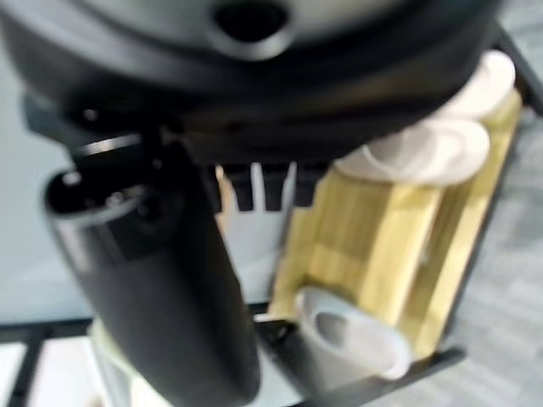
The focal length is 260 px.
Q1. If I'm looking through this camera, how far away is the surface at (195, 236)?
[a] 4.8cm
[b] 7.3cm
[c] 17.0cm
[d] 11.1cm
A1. [b] 7.3cm

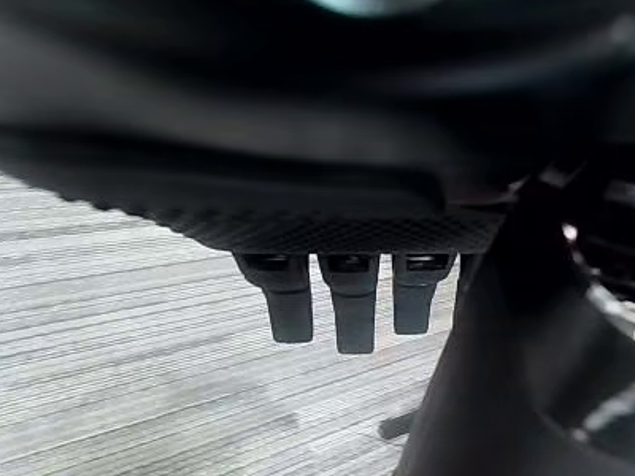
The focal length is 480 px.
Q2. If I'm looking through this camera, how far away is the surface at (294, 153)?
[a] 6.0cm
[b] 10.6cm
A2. [a] 6.0cm

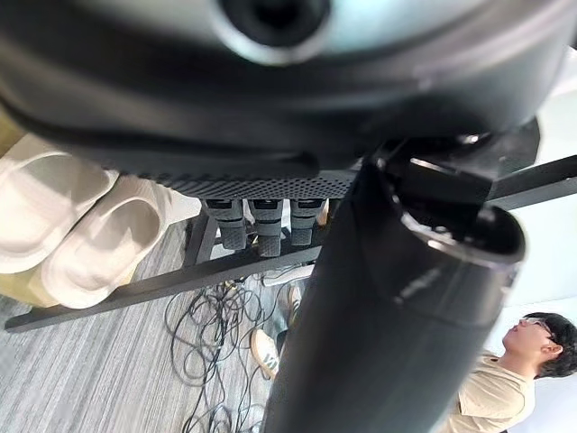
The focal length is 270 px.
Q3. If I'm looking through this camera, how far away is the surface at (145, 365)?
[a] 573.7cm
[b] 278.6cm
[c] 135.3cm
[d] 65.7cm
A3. [d] 65.7cm

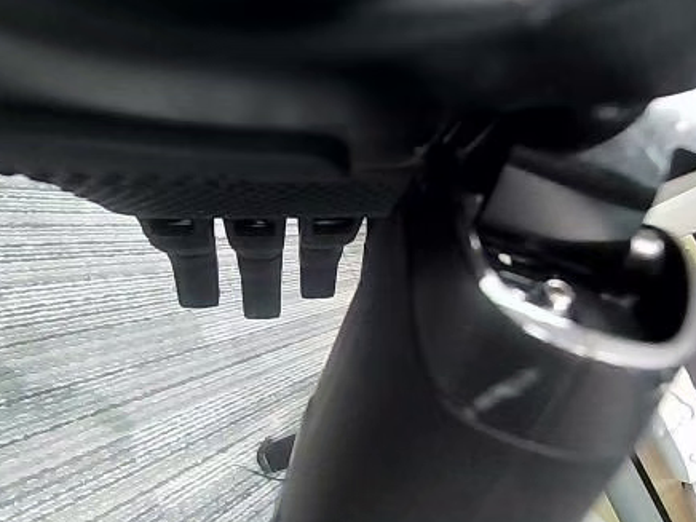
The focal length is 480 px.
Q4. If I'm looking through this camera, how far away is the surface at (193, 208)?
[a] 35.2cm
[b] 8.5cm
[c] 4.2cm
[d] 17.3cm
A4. [b] 8.5cm

